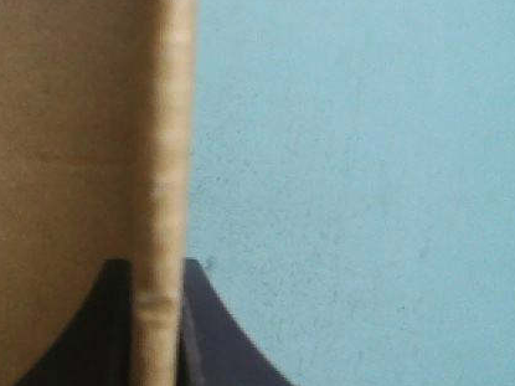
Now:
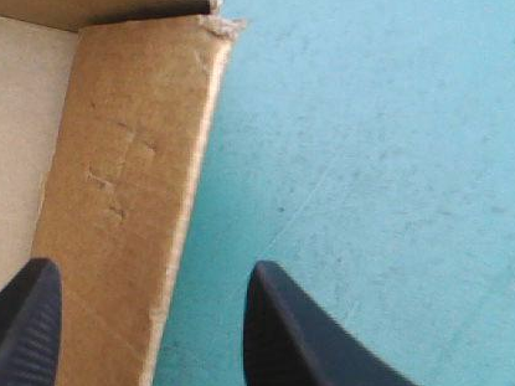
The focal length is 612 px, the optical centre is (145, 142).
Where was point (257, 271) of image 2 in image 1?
on the gripper
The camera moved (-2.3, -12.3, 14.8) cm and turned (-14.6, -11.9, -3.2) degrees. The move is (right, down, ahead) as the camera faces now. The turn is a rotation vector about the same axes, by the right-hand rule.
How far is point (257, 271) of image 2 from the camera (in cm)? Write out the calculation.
Same point in image 1: it moves with the camera, so can't triangulate
Estimated depth ≈ 11.3 cm
